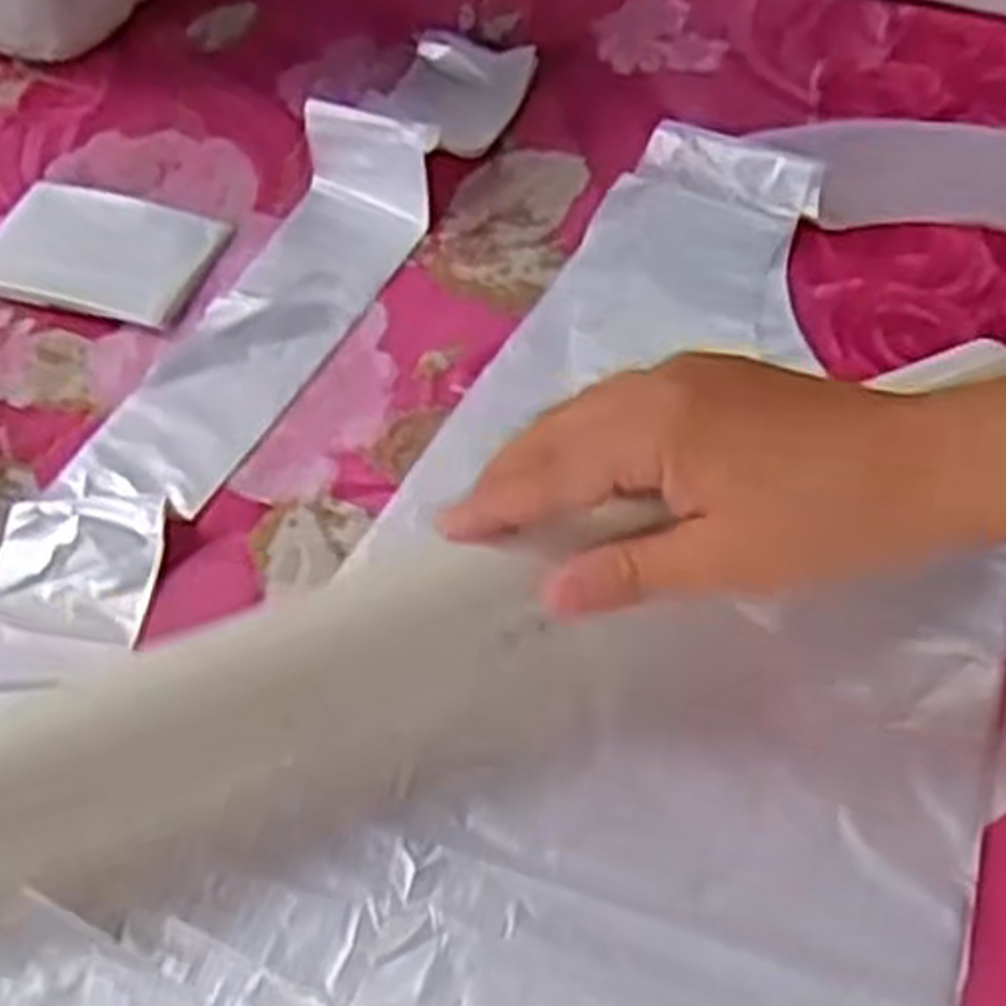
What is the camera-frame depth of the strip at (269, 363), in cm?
51.3
